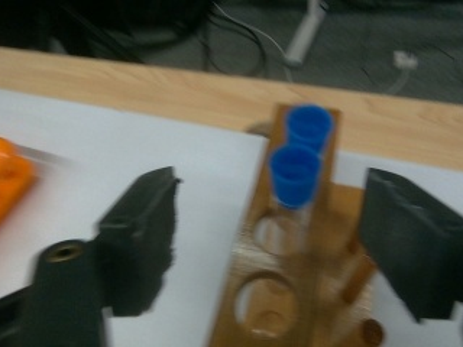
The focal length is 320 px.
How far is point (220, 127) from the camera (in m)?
0.32
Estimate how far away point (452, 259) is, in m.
0.06
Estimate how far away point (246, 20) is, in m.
1.61
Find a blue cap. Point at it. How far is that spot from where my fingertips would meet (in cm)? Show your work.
Where the fingertips would meet: pixel (261, 191), depth ≈ 11.2 cm
Blue cap: pixel (294, 162), depth ≈ 10.1 cm
Ahead = object depth − fingertip depth = 10.1 − 11.2 = -1.1 cm
Right of the fingertips ≈ 1.0 cm
Down from the fingertips ≈ -1.0 cm
Total distance = √(ahead² + right² + down²) = √((-1.1)² + 1.0² + (-1.0)²) = 1.8 cm
